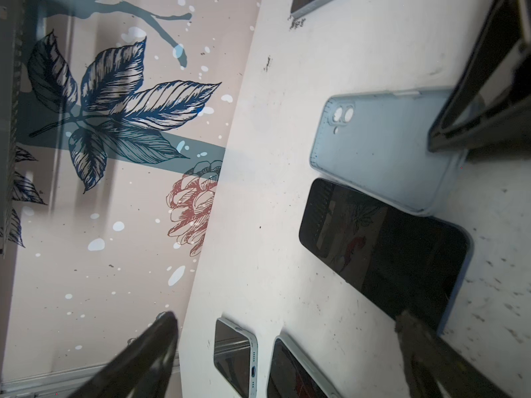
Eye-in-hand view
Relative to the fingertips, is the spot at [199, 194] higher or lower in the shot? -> higher
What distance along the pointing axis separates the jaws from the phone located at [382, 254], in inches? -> about 2.7 in
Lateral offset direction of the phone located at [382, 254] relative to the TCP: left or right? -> right
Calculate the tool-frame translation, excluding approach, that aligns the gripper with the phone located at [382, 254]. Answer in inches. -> 2.9 in right / 1.0 in down
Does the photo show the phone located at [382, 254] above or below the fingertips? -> above
